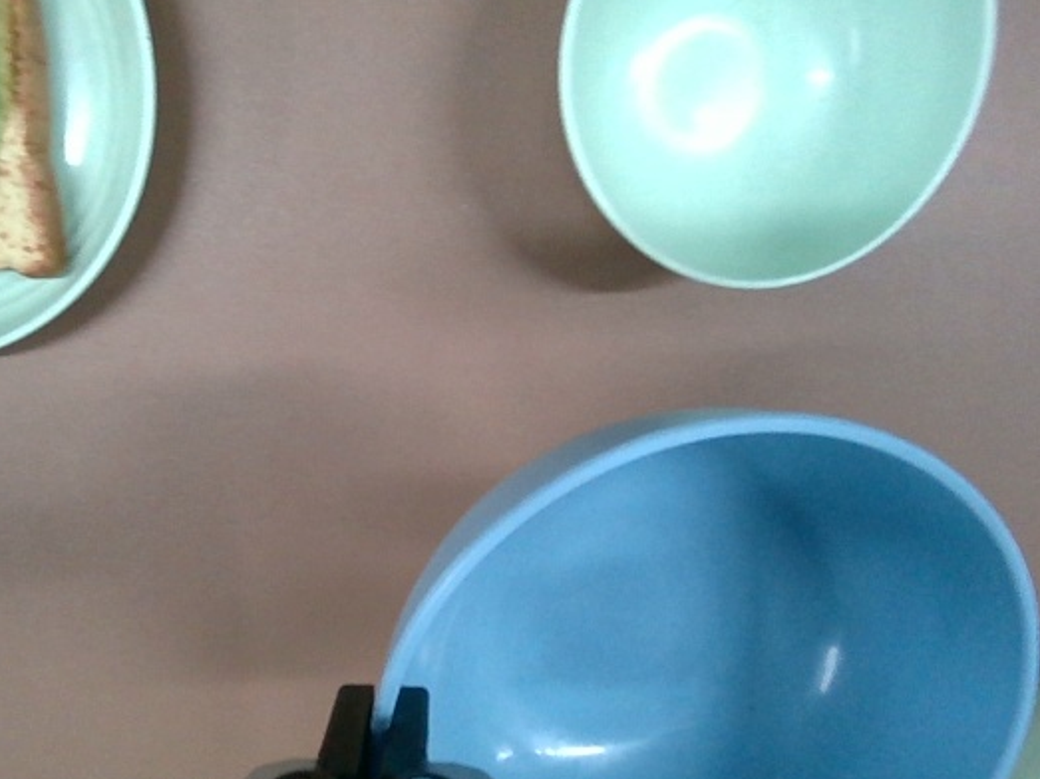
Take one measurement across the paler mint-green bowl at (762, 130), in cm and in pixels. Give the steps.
Actual size ≈ 13.0 cm
Edge pixels: (565, 135), (967, 135)
Apparent size = 967 − 565 = 402 px
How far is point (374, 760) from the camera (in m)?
0.142
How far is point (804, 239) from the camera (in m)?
0.268
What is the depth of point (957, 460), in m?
0.337
